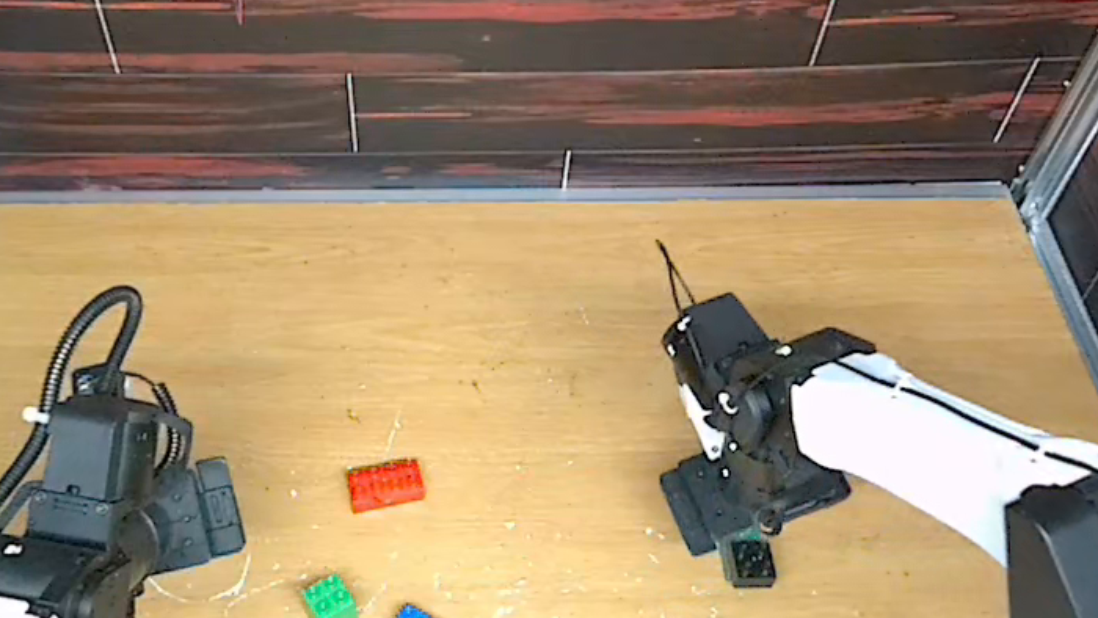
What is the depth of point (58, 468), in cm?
65.6
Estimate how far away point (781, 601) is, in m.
0.944
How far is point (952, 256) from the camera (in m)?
1.181
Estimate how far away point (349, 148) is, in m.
1.202
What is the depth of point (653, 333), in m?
1.115
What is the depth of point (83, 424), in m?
0.654
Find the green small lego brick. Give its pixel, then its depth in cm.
(333, 607), 89.8 cm
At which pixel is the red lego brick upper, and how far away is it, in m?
(370, 487), 0.986 m
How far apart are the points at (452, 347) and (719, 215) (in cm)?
33.0
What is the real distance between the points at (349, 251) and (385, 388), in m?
0.173
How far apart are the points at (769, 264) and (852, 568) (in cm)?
34.2
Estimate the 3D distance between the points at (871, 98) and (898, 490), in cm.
65.6
